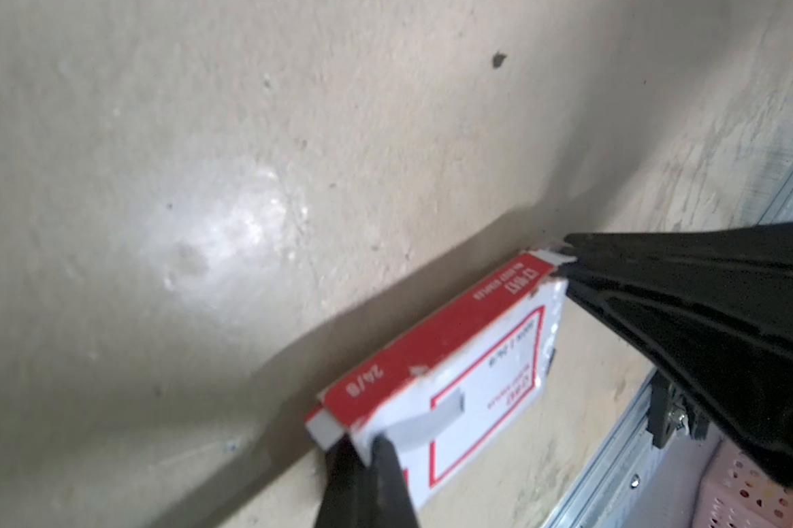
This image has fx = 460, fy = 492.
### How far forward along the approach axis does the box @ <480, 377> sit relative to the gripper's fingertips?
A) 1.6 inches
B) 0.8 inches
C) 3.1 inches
B

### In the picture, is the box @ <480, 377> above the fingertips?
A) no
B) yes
B

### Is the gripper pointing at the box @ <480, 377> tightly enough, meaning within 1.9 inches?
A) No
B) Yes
B

